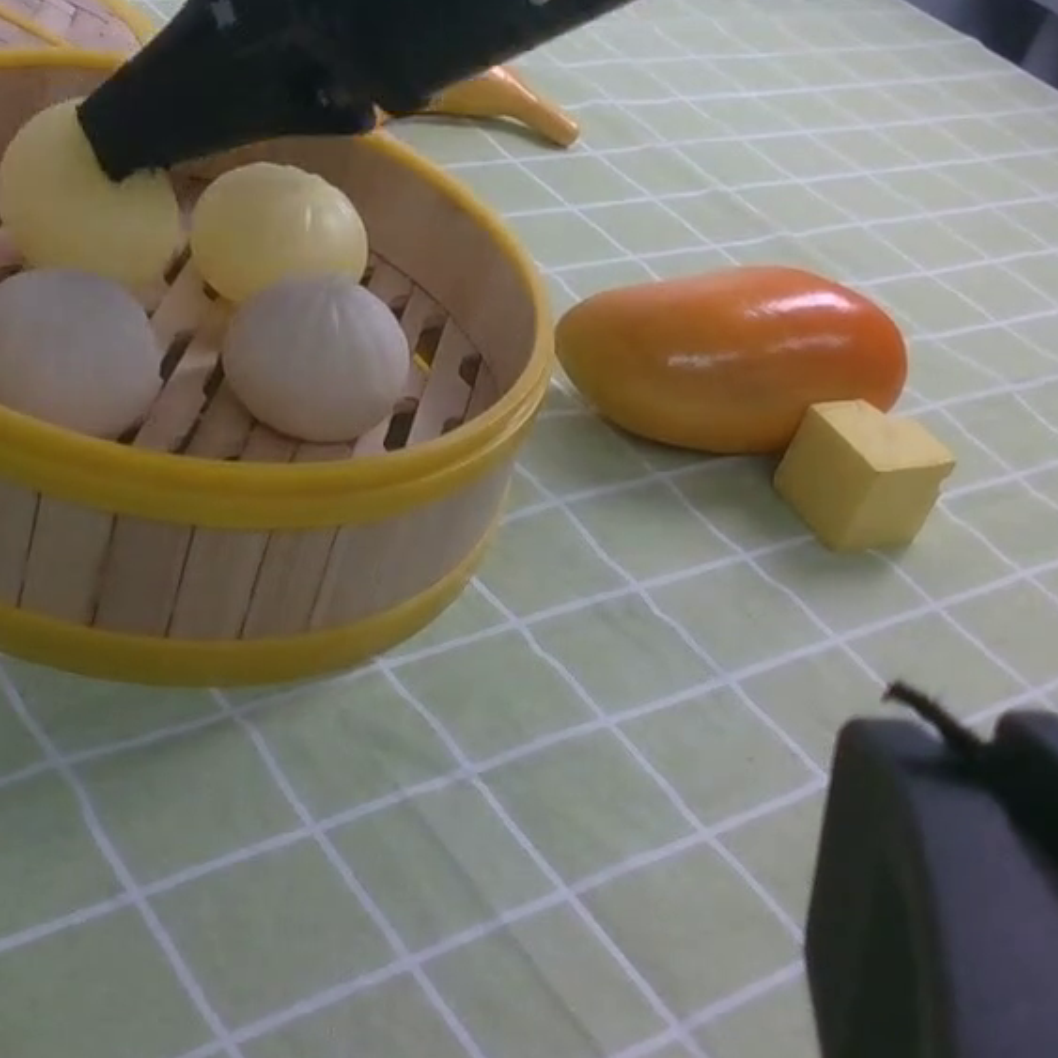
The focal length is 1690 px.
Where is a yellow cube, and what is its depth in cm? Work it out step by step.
Position in the image: (865, 465)
Opposite edges: (789, 444), (928, 513)
Apparent size = √((928 − 789)² + (513 − 444)²) = 155 px
Real size ≈ 5.0 cm
Depth = focal length × real size / apparent size = 1690 × 5.0 / 155 = 54.5 cm
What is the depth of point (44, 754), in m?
0.39
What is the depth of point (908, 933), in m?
0.10
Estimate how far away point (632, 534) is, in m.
0.54
